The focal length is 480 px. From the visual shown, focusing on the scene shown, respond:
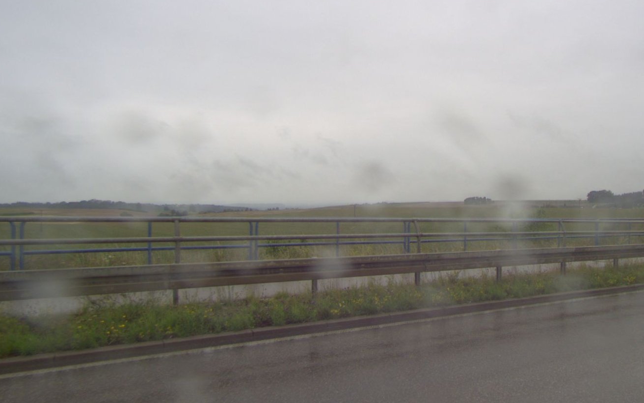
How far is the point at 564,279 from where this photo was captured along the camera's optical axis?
927cm

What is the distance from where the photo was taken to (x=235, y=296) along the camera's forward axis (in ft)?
24.3

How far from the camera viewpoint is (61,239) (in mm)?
5990

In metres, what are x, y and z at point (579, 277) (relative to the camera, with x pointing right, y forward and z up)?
(5.27, 9.35, -1.49)

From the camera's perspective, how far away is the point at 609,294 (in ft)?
29.9

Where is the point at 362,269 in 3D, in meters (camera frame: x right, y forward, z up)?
(0.64, 7.46, -1.01)

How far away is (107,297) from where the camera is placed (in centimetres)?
625

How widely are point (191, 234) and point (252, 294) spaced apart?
1.39 meters

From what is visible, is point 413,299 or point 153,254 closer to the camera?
point 413,299

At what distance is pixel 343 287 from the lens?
25.5ft

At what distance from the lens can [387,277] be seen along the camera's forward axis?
812 centimetres

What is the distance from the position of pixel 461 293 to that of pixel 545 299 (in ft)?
6.06

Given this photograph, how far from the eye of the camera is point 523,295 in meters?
8.14

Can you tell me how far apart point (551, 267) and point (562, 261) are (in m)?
0.40

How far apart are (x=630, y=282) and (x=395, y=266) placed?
5704 millimetres

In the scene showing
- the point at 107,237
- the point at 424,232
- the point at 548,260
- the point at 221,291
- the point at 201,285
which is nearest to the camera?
the point at 107,237

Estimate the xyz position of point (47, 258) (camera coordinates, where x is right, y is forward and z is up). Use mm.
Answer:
(-5017, 9495, -1021)

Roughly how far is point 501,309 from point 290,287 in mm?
3581

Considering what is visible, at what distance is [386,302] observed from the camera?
23.4 feet

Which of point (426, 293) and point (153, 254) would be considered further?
point (153, 254)

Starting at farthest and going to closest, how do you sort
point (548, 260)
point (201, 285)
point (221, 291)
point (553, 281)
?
point (548, 260)
point (553, 281)
point (221, 291)
point (201, 285)

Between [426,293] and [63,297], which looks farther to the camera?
[426,293]

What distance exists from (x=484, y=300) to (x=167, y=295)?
192 inches
